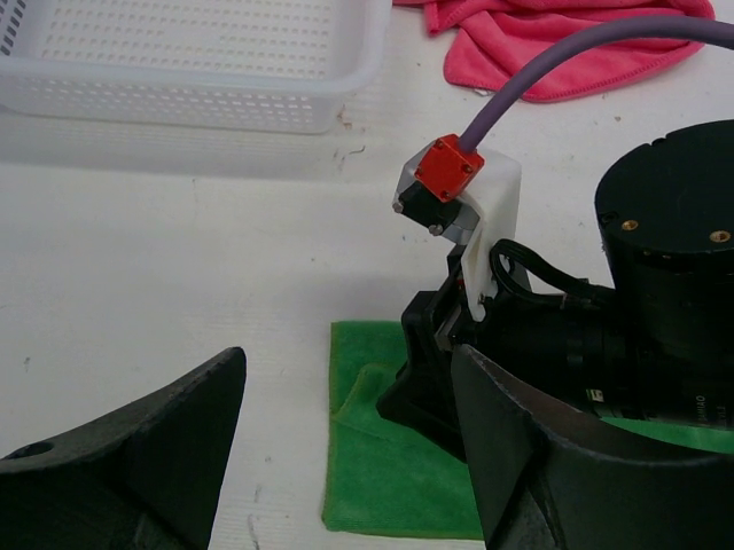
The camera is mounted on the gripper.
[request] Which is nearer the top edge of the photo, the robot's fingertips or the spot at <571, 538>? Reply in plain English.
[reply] The robot's fingertips are nearer the top of the photo than the spot at <571, 538>.
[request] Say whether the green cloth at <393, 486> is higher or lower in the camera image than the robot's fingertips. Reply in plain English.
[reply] The green cloth at <393, 486> is lower in the camera image.
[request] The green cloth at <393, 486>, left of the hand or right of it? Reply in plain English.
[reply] Right for the green cloth at <393, 486>.
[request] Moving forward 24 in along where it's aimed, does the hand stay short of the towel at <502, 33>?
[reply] No
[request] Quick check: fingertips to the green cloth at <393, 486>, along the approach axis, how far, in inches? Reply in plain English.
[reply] Roughly 0.8 in ahead of the tips.
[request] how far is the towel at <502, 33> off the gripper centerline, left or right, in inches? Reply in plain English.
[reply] That's 5.3 in to the right.
